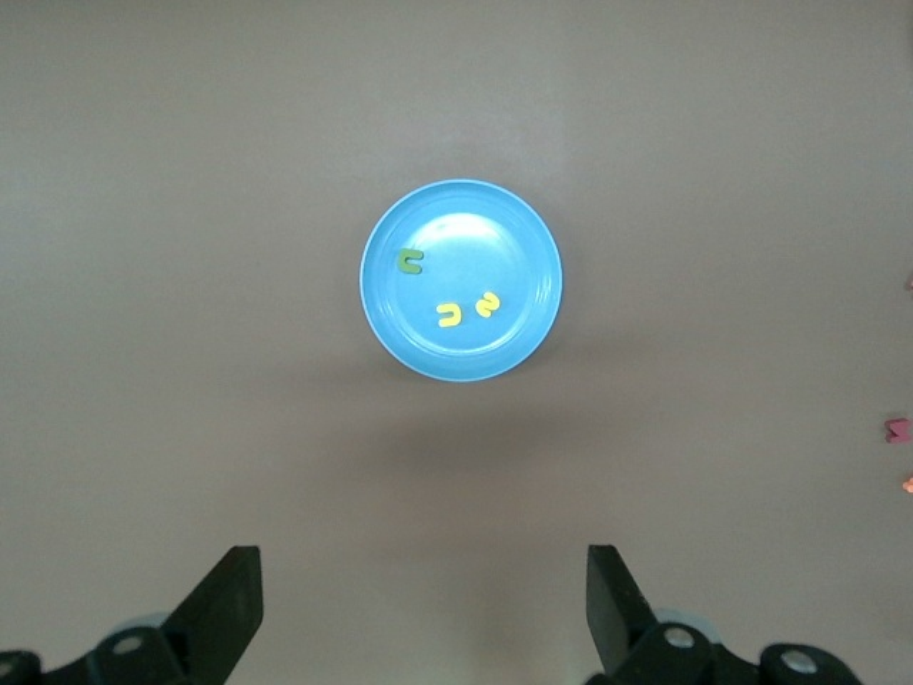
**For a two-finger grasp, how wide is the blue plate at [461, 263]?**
7.7 inches

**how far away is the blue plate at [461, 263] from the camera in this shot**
21.7 inches

